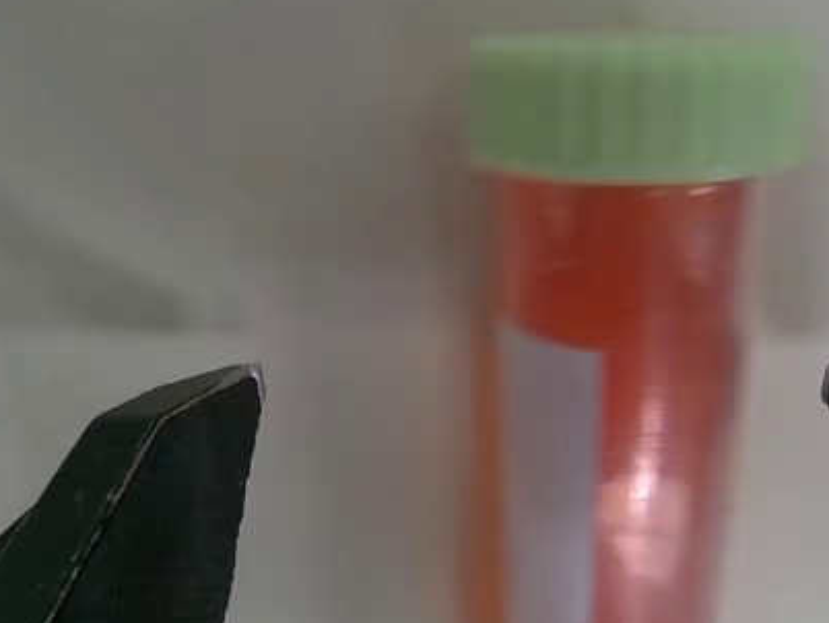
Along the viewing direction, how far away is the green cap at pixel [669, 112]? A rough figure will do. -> 8 centimeters
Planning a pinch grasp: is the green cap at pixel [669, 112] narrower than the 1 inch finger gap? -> Yes
